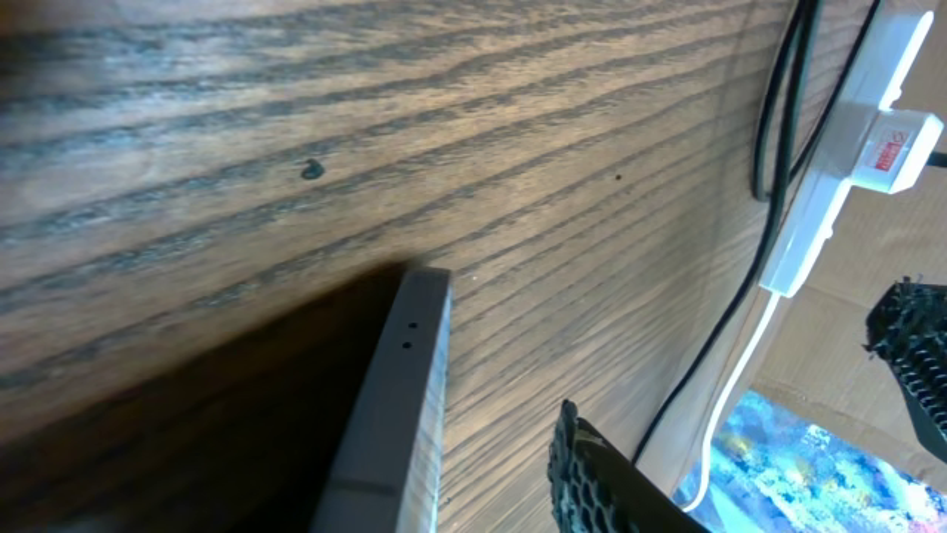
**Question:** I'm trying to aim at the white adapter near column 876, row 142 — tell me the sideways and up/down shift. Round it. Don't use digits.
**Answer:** twenty-six centimetres to the right; one centimetre up

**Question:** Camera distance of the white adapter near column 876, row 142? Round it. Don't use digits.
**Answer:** thirty-one centimetres

